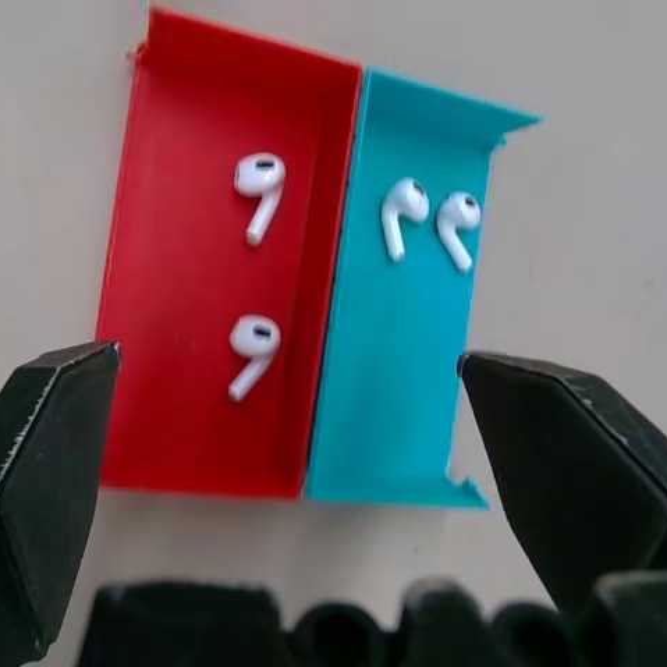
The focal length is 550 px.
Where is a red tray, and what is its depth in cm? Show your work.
Pixel: (223, 95)
Edge pixels: (188, 490), (252, 36)
Size in pixels = sqrt((252 - 188)^2 + (490 - 36)^2) = 458 px
Real size: about 15.8 cm
Distance from the camera = focal length * real size / size in pixels = 550 * 15.8 / 458 = 19.0 cm
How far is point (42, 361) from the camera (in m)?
0.08
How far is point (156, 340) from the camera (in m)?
0.20
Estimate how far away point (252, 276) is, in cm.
21.0
